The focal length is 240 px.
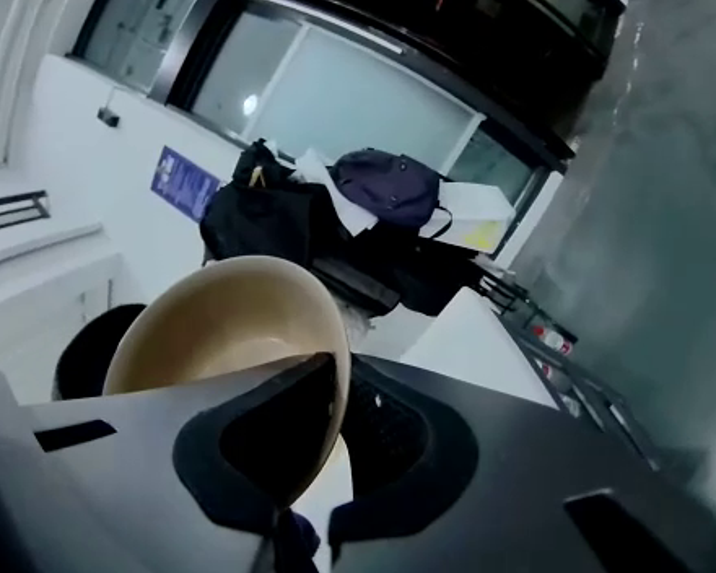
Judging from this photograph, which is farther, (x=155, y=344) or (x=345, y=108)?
(x=345, y=108)

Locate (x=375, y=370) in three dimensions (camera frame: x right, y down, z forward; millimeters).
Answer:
(7, 32, 95)

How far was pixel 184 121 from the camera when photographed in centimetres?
98.7

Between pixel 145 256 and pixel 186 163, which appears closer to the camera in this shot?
pixel 186 163

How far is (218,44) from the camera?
3.308 ft

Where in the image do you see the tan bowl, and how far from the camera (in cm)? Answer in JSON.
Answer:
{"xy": [223, 329], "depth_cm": 13.6}

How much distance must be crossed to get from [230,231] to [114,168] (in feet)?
4.074

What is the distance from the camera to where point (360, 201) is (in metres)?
0.765

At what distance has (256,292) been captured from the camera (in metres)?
0.130

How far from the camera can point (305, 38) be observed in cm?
98.7

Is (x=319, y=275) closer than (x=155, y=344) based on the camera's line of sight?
No

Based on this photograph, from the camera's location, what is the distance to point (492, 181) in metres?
1.415

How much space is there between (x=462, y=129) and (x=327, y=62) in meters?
0.903

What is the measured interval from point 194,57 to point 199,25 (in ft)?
0.748

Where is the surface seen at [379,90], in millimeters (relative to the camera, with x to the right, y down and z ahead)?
(153, -1108, 1129)

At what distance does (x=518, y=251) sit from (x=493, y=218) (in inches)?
33.53

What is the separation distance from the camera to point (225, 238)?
817mm

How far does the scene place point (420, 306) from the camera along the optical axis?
3.055 ft
